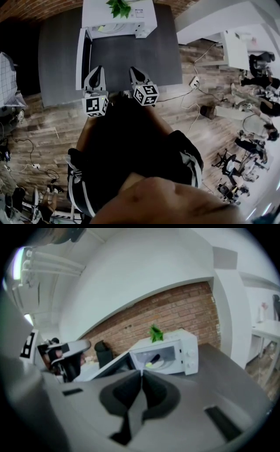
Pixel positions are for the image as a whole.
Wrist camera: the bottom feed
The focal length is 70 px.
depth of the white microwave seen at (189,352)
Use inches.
Roughly 12 inches.
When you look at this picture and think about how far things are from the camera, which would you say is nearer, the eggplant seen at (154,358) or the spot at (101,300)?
The eggplant seen at (154,358).
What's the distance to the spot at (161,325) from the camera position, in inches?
Roughly 28 inches.
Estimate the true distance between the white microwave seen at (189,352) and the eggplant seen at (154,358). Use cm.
Roughly 31 centimetres.
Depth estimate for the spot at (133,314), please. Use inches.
Roughly 31 inches.
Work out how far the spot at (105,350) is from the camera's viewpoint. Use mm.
Roughly 908 millimetres.
